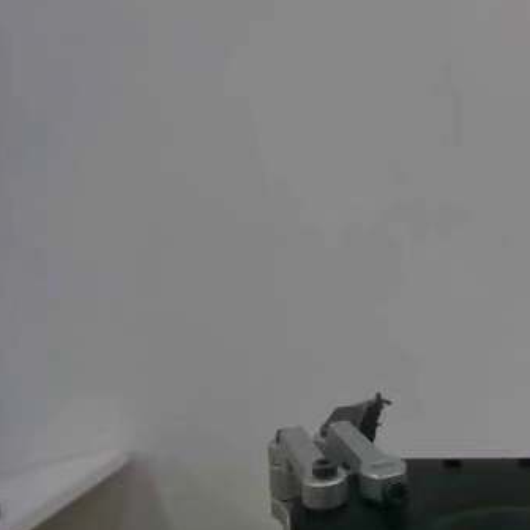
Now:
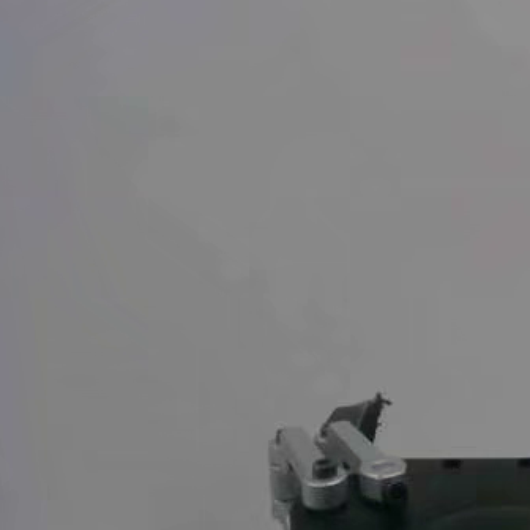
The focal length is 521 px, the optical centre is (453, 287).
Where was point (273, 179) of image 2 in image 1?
[356, 114]
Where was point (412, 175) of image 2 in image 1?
[488, 156]
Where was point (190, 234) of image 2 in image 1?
[262, 141]
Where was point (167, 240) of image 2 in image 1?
[239, 140]
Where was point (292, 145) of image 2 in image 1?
[384, 88]
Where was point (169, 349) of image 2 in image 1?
[211, 243]
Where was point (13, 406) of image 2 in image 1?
[55, 247]
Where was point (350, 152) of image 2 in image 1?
[438, 113]
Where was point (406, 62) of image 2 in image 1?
[520, 42]
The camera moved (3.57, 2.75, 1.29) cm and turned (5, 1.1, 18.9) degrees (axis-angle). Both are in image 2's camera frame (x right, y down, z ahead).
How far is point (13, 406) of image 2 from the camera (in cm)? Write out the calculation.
In image 1: (55, 247)
Lens distortion: too large to triangulate
Depth by eye: about 59.3 cm
